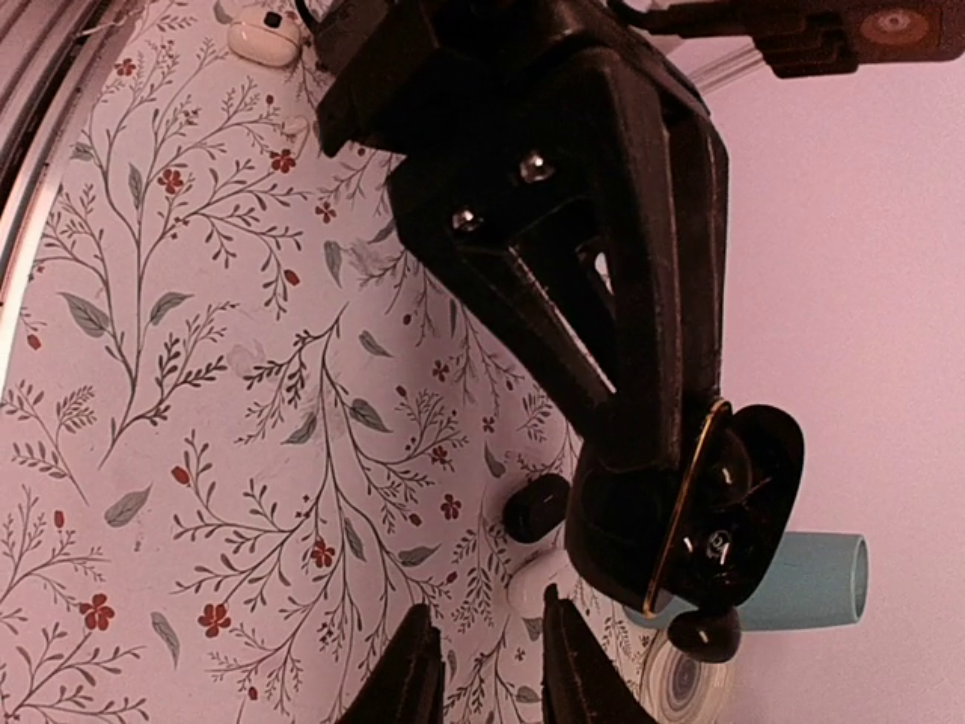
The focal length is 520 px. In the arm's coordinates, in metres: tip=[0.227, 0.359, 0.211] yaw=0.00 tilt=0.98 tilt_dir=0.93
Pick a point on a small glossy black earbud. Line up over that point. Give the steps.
Small glossy black earbud: pixel (704, 634)
Spot straight below the gripper: (239, 545)
Gap right in the image ~ 0.036 m
Gap up in the image ~ -0.008 m
Image right, in the arm's axes = (cos(yaw), sin(yaw)) = (cos(0.00), sin(0.00)) = (1.000, 0.000)
Image up, in the arm's axes = (-sin(yaw), cos(yaw)) = (0.000, 1.000)
Move = gap right * image right + gap up * image up = 0.036 * (1.000, 0.000) + (-0.008) * (0.000, 1.000) = (0.036, -0.008) m
Goal = tip + move = (0.227, 0.359) + (0.036, -0.008) = (0.263, 0.351) m
Distance to move = sqrt(0.036**2 + (-0.008)**2) = 0.037 m
Lined up to begin with (within 0.02 m)? 0.037 >= 0.02, so no
